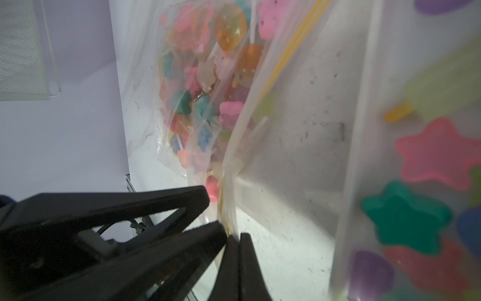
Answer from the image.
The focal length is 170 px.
The ziploc bag at [229, 45] sideways from the fingers: how far? Answer: 0.6 cm to the left
how far to strafe and how far to raise or lower to aim at the white tray at [409, 39] Answer: 6.0 cm to the right, 9.3 cm up
Looking down the gripper's axis, how far ahead of the tips is the ziploc bag at [229, 45]? Answer: 6.2 cm
Tell me the up/down offset of the ziploc bag at [229, 45] relative to the end effector's line of sight in the wrist image. Answer: 9.4 cm up
Ignoring left-right and up-down, how far ahead of the fingers along the tool axis is the white tray at [409, 39]? Answer: 0.6 cm
